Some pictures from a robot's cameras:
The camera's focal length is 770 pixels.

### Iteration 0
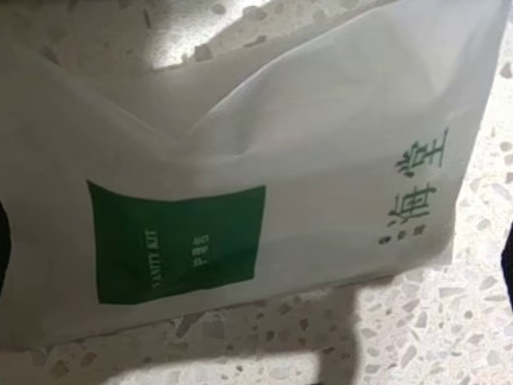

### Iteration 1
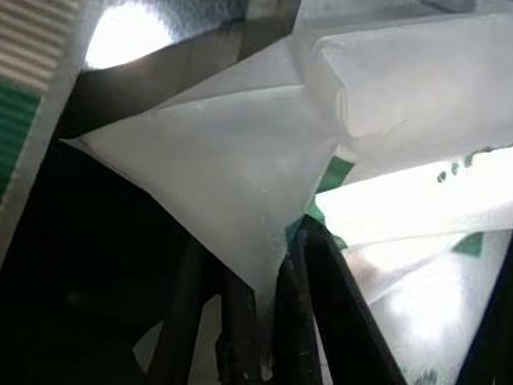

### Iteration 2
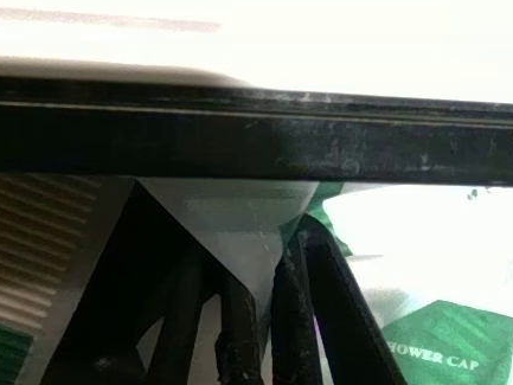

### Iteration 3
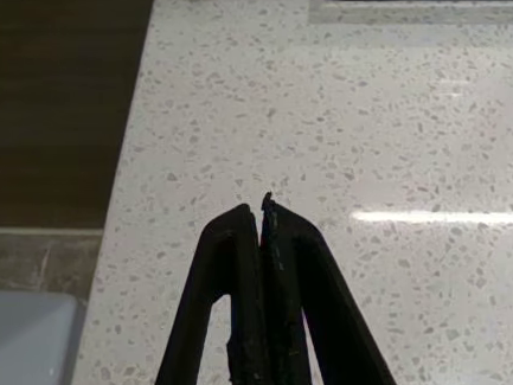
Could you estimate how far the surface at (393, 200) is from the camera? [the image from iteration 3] Around 34.8 cm.
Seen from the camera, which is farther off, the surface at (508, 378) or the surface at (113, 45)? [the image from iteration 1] The surface at (508, 378).
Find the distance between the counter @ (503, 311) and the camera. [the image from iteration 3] Around 31.2 cm.
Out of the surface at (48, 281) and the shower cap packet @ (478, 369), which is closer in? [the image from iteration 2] The surface at (48, 281).
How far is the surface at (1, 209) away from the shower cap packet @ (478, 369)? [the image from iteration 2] Around 11.0 cm.
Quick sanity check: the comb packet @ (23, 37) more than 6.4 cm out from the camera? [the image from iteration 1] Yes.
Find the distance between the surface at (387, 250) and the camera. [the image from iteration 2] Around 15.7 cm.
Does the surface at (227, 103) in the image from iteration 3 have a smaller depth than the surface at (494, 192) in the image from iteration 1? No.
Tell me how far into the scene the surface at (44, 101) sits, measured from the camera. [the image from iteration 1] Around 14.0 cm.
